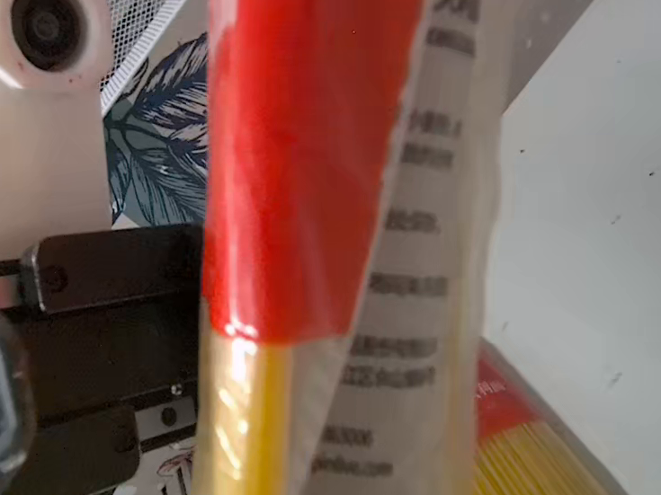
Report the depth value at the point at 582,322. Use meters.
The depth of the point at 582,322 is 0.45 meters.
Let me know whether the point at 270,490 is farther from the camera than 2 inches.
Yep.
